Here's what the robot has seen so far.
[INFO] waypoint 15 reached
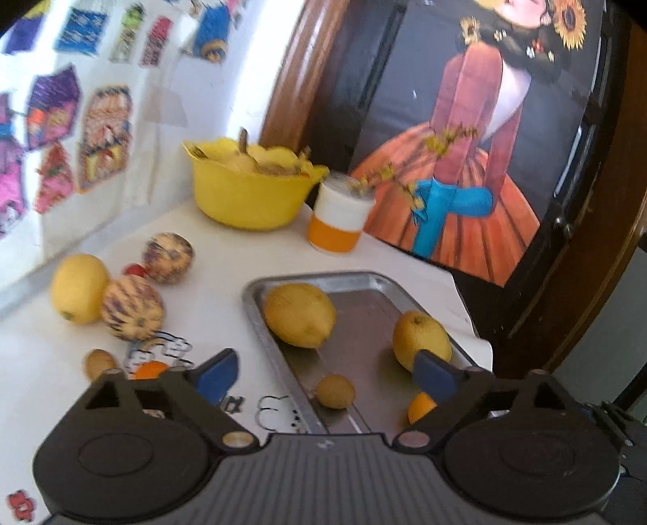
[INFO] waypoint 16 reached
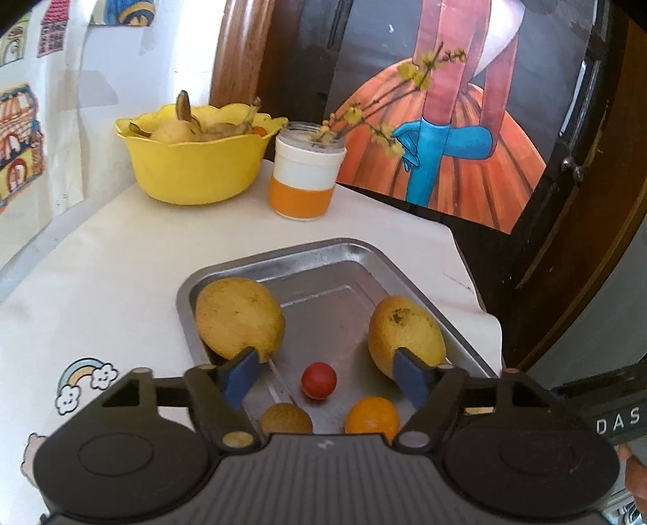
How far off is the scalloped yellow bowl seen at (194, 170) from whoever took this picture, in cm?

~27.6 centimeters

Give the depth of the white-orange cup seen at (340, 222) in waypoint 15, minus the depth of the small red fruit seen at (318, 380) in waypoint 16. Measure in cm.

22.8 centimeters

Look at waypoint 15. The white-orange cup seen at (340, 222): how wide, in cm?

~7.8 centimeters

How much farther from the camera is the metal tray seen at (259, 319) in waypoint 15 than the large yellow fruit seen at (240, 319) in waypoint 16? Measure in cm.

8.7 centimeters

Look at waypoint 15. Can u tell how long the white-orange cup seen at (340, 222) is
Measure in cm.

~11.2 centimeters

